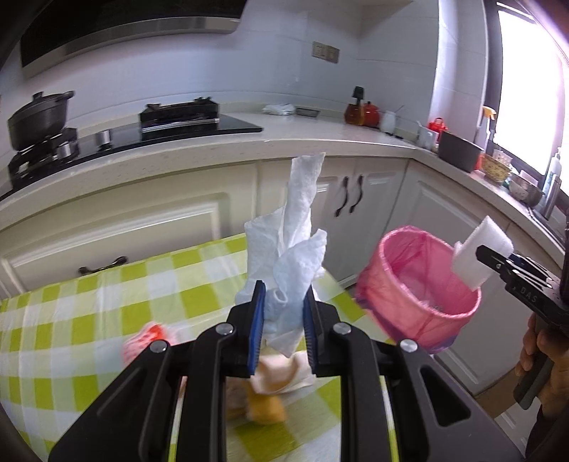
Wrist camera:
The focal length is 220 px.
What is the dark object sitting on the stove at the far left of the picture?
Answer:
It is a dark cooking pot with a lid.
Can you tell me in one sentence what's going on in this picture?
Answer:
In a kitchen with pale cabinets, a black gripper holds a crumpled white item over a table with a green and white checked cover, while another gripper on the right holds something white by a pink basin.
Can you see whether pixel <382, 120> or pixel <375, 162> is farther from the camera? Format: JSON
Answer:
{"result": "pixel <382, 120>"}
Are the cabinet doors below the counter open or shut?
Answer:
The cabinet doors are shut.
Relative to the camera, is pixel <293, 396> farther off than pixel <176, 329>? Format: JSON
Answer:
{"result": false}
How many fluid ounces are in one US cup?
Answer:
8 fluid ounces
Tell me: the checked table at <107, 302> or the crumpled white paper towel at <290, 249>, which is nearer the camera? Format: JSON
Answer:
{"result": "crumpled white paper towel"}
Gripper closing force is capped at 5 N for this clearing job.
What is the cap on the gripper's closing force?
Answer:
The closing force is capped at 5 N.
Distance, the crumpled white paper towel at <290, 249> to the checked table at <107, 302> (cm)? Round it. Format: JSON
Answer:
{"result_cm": 36}
